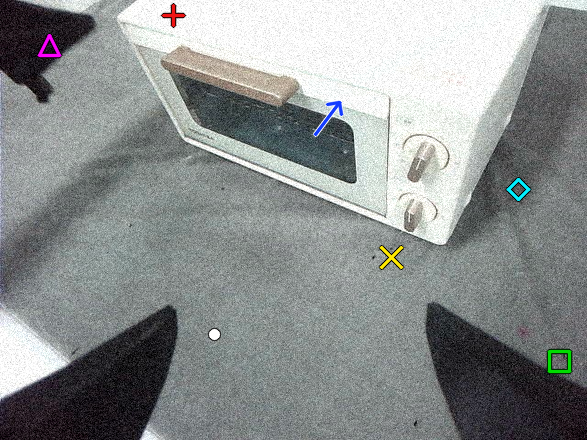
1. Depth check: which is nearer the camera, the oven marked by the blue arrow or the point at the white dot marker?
the oven marked by the blue arrow
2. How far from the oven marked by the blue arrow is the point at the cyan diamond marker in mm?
about 262 millimetres
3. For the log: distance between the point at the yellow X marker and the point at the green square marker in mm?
about 176 millimetres
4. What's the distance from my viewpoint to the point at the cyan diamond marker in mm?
about 472 millimetres
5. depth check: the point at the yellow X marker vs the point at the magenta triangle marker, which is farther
the point at the yellow X marker
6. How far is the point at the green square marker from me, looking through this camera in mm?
about 367 millimetres
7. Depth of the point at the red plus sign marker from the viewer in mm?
about 398 millimetres
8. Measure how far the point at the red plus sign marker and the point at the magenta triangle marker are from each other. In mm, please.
about 114 millimetres
